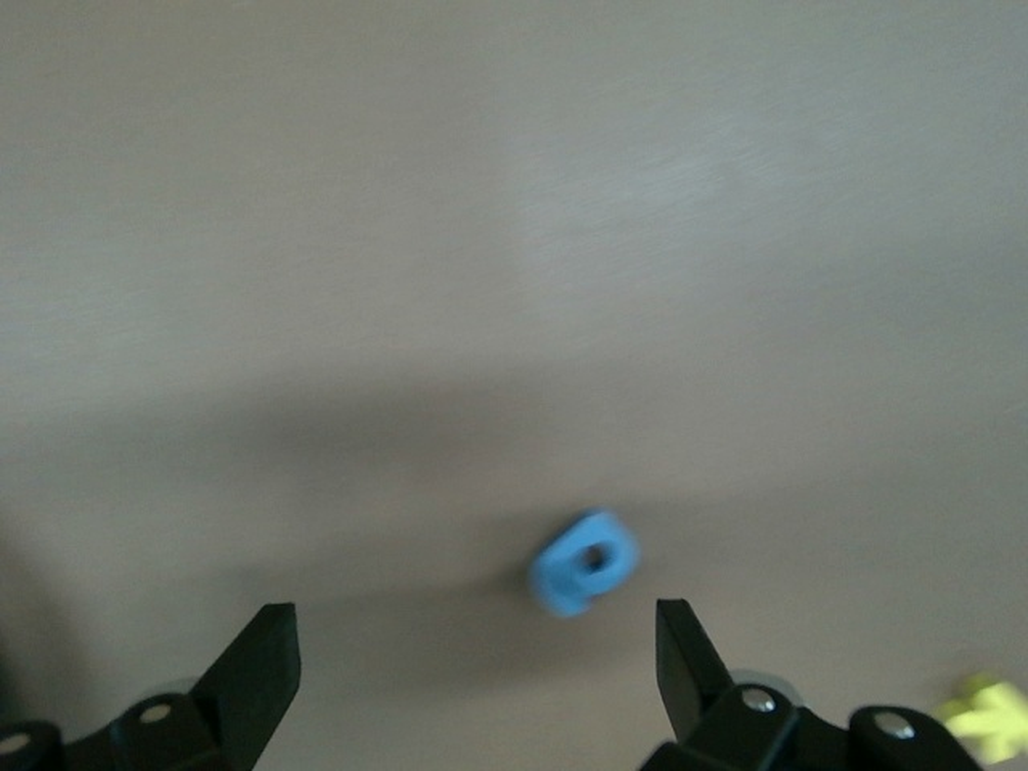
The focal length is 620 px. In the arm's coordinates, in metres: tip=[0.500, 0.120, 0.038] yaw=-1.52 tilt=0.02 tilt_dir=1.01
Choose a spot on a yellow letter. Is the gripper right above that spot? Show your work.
Yellow letter: at (988, 707)
Spot straight below the gripper: (485, 551)
Offset right in the picture ≈ 0.170 m
Offset up in the picture ≈ -0.057 m
Picture right, in the arm's axes = (cos(yaw), sin(yaw)) = (cos(-1.52), sin(-1.52)) = (0.051, -0.999)
Picture up, in the arm's axes = (-sin(yaw), cos(yaw)) = (0.999, 0.051)
Move = offset right × picture right + offset up × picture up = 0.170 × (0.051, -0.999) + (-0.057) × (0.999, 0.051) = (-0.048, -0.173) m
Target = tip + move = (0.500, 0.120) + (-0.048, -0.173) = (0.452, -0.053) m
Length of the move = √((-0.048)² + (-0.173)²) = 0.180 m
Lined up (within 0.02 m)? 0.180 ≥ 0.02, so no
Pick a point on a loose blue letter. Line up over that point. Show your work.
Loose blue letter: at (583, 562)
Spot straight below the gripper: (485, 551)
Offset right in the picture ≈ 0.032 m
Offset up in the picture ≈ -0.004 m
Picture right, in the arm's axes = (cos(yaw), sin(yaw)) = (cos(-1.52), sin(-1.52)) = (0.051, -0.999)
Picture up, in the arm's axes = (-sin(yaw), cos(yaw)) = (0.999, 0.051)
Move = offset right × picture right + offset up × picture up = 0.032 × (0.051, -0.999) + (-0.004) × (0.999, 0.051) = (-0.002, -0.032) m
Target = tip + move = (0.500, 0.120) + (-0.002, -0.032) = (0.498, 0.088) m
Length of the move = √((-0.002)² + (-0.032)²) = 0.032 m
Lined up to begin with (within 0.02 m)? 0.032 ≥ 0.02, so no
